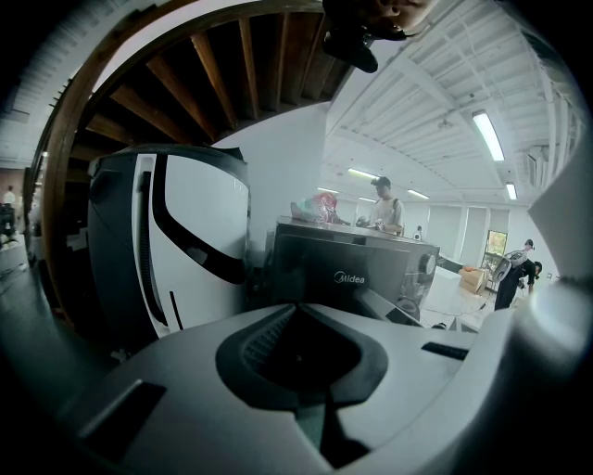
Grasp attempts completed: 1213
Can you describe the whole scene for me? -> A wide fisheye view shows a bright indoor space with a white beamed ceiling, strip lights and a wooden staircase overhead on the left. A dark appliance stands in the middle beside a large white and black object, with part of the gripper in the foreground. A person in a cap stands behind the appliance, and another person is bending over on the right.
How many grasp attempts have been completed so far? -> 1213 grasp attempts
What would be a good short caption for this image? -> Fisheye view of an appliance near wooden stairs
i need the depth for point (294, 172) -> 1682 millimetres
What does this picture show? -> It shows a fisheye view of a large white room with a dark appliance, a wooden staircase and a few people in the background.
